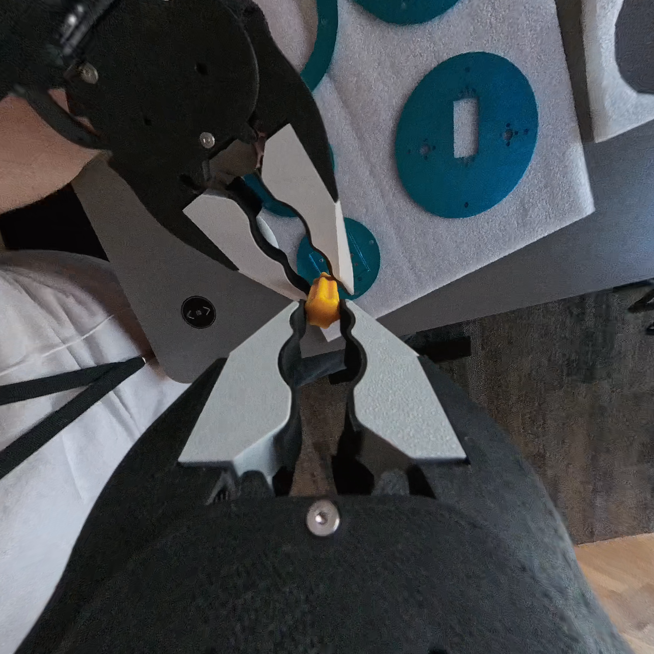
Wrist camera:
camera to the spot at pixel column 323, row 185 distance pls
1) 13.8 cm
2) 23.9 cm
1) 13.8 cm
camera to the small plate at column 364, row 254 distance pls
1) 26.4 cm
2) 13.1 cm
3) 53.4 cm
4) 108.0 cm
1) 26.4 cm
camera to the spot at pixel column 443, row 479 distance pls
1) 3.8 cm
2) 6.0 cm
2) 6.0 cm
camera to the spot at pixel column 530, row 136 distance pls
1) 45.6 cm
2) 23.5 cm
2) 23.5 cm
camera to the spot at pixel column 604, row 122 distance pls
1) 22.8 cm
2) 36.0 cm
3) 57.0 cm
1) 22.8 cm
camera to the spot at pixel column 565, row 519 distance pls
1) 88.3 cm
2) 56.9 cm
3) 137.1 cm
3) 137.1 cm
